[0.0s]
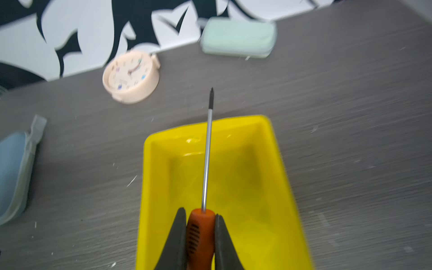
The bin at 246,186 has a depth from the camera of 23.7 cm.
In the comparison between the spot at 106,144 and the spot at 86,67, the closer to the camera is the spot at 106,144.
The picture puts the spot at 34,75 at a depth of 45.0 cm.
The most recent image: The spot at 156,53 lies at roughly 41.5 cm from the camera.
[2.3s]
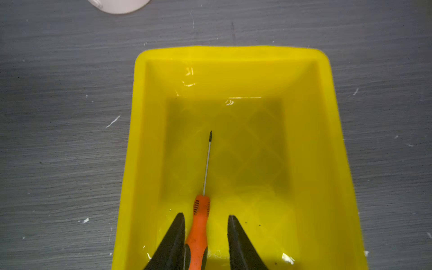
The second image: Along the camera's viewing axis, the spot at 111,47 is 22.2 cm out.
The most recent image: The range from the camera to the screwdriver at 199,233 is 15.3 cm.
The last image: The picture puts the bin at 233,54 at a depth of 13.7 cm.
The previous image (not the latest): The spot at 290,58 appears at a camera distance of 32.7 cm.
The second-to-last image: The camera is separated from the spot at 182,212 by 7.8 cm.
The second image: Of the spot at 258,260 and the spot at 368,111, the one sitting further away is the spot at 368,111.
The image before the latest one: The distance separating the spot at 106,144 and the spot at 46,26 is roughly 32.9 cm.
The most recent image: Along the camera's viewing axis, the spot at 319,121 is 13.1 cm out.
